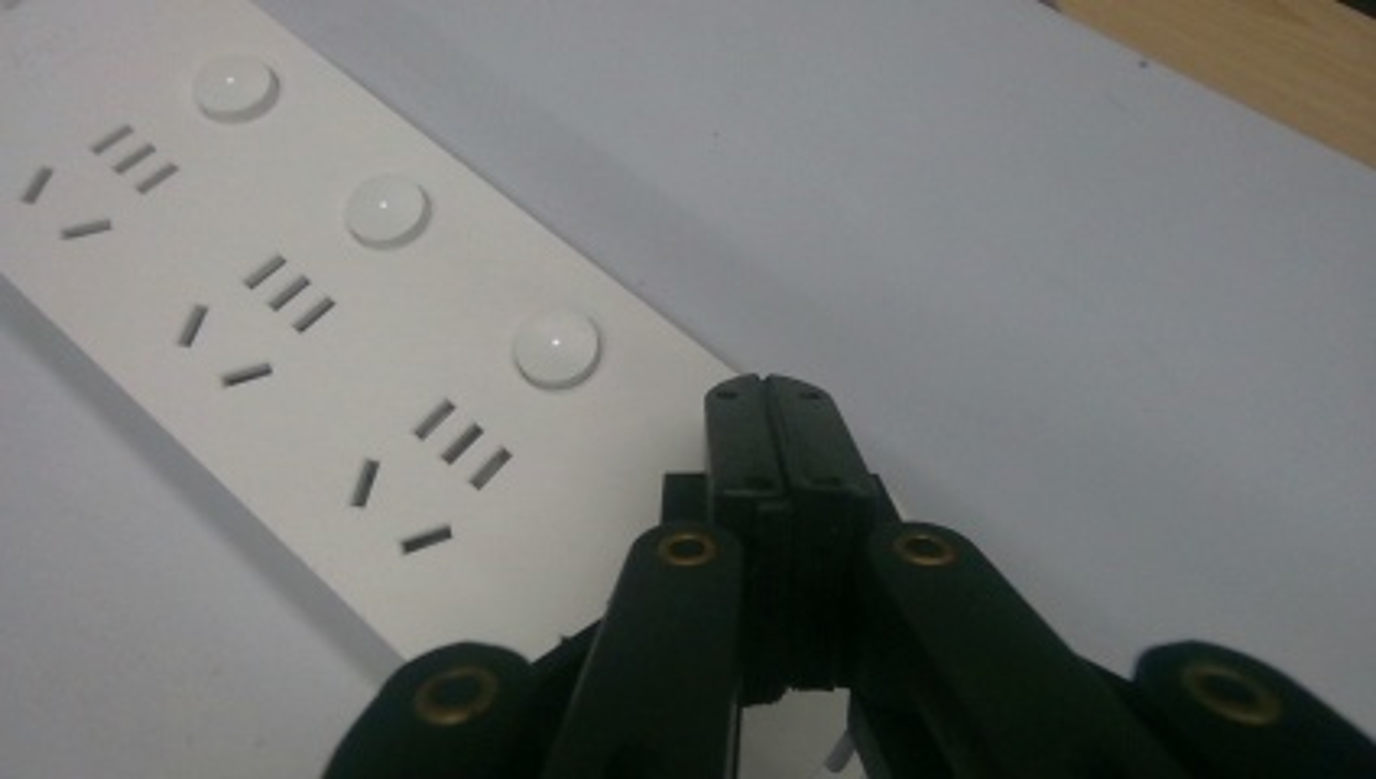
I want to know how far the round button at (556, 348) is from the camera. Report lengths in meters. Digits only.
Answer:
0.12
Measured side to side, is the round button at (556, 348) larger than 0.03 m? Return a boolean.
Answer:
false
